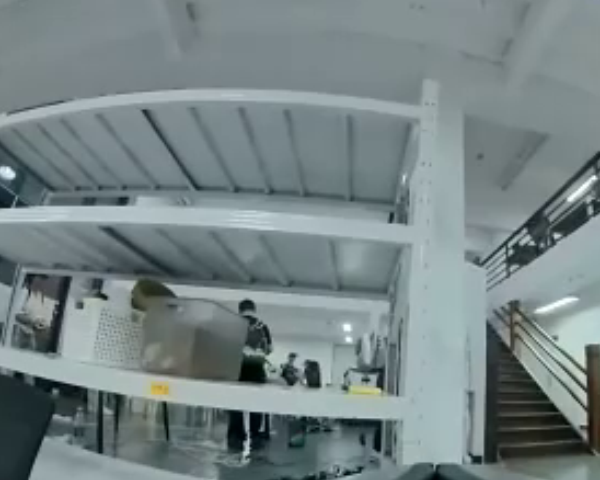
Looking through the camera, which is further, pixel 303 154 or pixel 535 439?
pixel 535 439

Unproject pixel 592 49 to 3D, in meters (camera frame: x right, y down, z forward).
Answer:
(1.463, -1.189, 1.290)

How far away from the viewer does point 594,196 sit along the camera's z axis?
3152mm

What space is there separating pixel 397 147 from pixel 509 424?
319.8 centimetres

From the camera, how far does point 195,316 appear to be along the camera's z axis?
1056 millimetres

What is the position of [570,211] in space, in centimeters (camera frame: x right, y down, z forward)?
(365.9, -58.5, 361.6)

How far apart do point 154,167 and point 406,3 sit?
1.43 m

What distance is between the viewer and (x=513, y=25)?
1.42 m

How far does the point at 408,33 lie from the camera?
1.71 meters

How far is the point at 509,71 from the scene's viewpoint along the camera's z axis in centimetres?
155.5

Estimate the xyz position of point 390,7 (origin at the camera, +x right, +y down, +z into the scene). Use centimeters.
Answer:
(37.7, -124.5, 160.5)

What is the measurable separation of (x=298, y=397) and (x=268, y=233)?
1.319 feet

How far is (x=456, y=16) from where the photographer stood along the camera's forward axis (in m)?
1.51

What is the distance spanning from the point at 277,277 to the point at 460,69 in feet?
5.07

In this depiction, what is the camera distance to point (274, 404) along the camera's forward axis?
2.228ft

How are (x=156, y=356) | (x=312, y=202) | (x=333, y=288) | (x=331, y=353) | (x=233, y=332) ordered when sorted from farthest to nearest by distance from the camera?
1. (x=331, y=353)
2. (x=312, y=202)
3. (x=333, y=288)
4. (x=233, y=332)
5. (x=156, y=356)

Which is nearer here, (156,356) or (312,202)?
(156,356)

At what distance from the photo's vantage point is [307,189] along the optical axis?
4.948ft

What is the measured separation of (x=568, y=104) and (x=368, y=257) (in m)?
1.72

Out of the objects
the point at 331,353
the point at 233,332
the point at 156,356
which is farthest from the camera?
the point at 331,353

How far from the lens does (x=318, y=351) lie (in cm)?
554.8

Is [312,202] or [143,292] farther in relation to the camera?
[312,202]

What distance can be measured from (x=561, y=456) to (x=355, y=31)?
3906 mm
